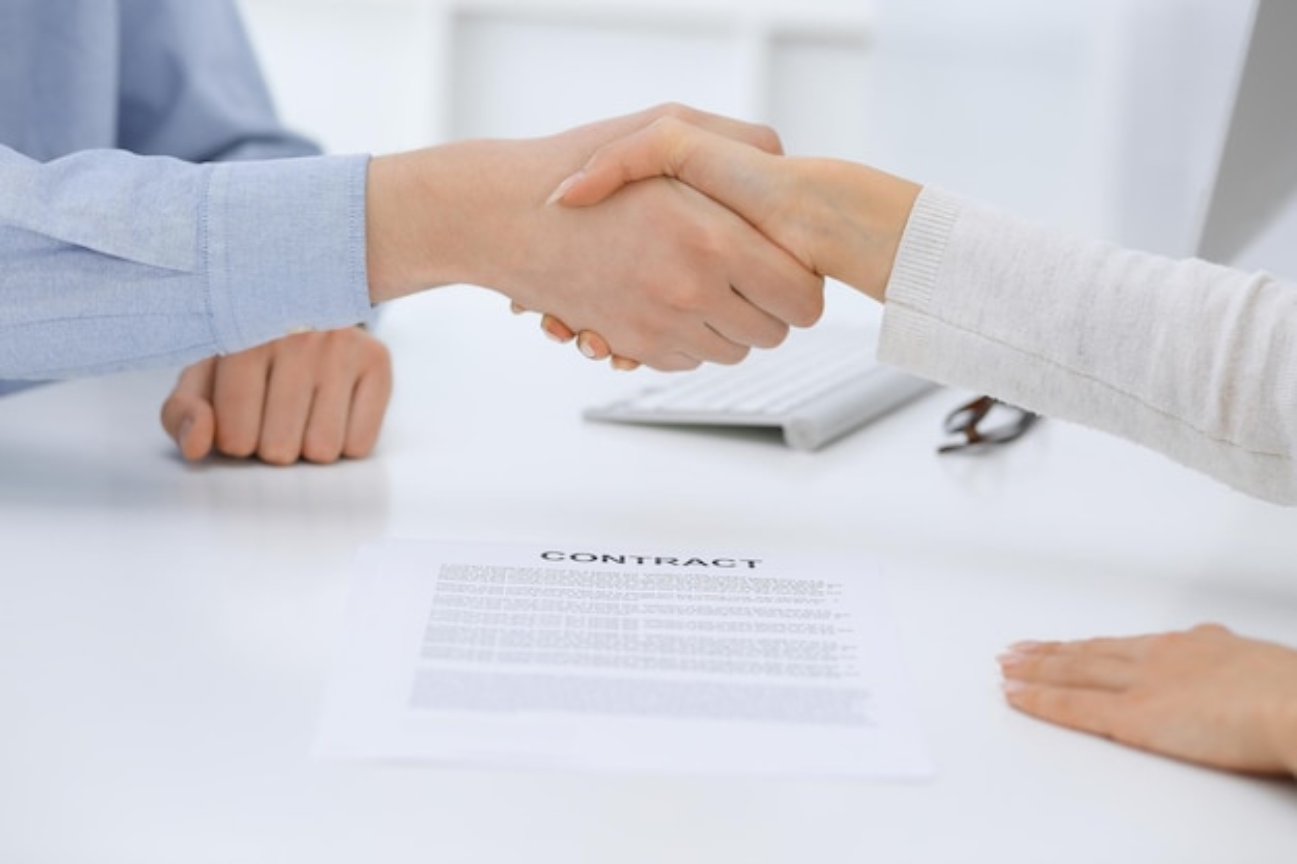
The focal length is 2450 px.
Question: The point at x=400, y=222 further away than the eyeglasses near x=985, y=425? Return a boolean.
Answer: False

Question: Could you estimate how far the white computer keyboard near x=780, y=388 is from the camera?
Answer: Around 1210 mm.

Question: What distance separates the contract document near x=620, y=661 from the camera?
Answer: Approximately 881 mm.

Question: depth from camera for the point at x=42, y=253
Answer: Somewhere near 1037 mm.

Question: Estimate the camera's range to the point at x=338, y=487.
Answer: Around 1072 mm.

